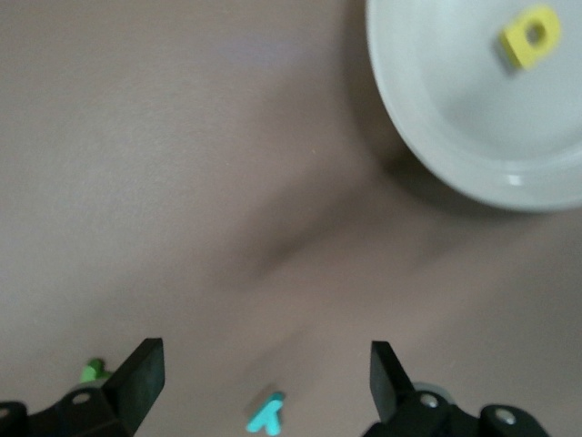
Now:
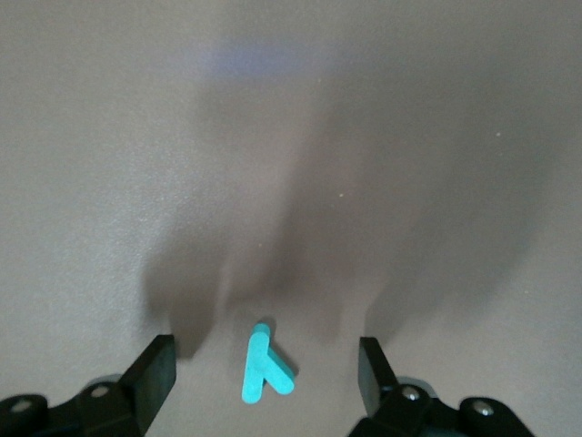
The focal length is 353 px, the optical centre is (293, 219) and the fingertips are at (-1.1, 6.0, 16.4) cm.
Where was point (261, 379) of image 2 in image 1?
[262, 422]
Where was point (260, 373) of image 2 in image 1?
[263, 419]
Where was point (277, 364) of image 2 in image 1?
[276, 419]
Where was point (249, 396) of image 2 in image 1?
[251, 428]
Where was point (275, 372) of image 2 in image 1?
[273, 422]
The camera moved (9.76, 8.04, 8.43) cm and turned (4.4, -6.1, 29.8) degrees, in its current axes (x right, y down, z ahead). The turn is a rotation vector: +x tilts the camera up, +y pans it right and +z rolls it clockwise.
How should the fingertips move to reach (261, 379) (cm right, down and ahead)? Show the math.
In image 1: (262, 422)
Lens distortion: small
Corrected for the turn = (262, 422) rotated by (-4.4, 6.1, -29.8) degrees = (416, 439)
Disparity in x = 416 - 261 = 155 px
Pixels from centre = 416 - 293 = 123 px
Depth = (focal length × move right - pixels from centre × move ahead) / disparity = (353 × 9.76 - 123 × 8.43) / 155 = (3445.28 - 1036.89) / 155 = 2408.39 / 155 = 15.5 cm
Right of the camera = (x - centre x) × depth / focal length = (261 - 293) × 15.5 / 353 = -1.4 cm
Down from the camera = (y - centre y) × depth / focal length = (379 - 219) × 15.5 / 353 = 7.0 cm
From the fingertips = (right, down, depth) - fingertips = (-1.4, 7.0, 15.5) - (-1.1, 6.0, 16.4) = (-0.3, 1.0, -0.9) cm
Between the fingers? yes
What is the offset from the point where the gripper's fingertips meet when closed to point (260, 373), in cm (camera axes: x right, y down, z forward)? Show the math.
In image 1: (263, 419)
Lens distortion: small
Corrected for the turn = (263, 419) rotated by (-4.4, 6.1, -29.8) degrees = (415, 436)
Disparity in x = 415 - 260 = 155 px
Pixels from centre = 415 - 293 = 122 px
Depth = (focal length × move right - pixels from centre × move ahead) / disparity = (353 × 9.76 - 122 × 8.43) / 155 = (3445.28 - 1028.46) / 155 = 2416.82 / 155 = 15.6 cm
Right of the camera = (x - centre x) × depth / focal length = (260 - 293) × 15.6 / 353 = -1.5 cm
Down from the camera = (y - centre y) × depth / focal length = (373 - 219) × 15.6 / 353 = 6.8 cm
From the fingertips = (right, down, depth) - fingertips = (-1.5, 6.8, 15.6) - (-1.1, 6.0, 16.4) = (-0.4, 0.8, -0.8) cm
Between the fingers? yes
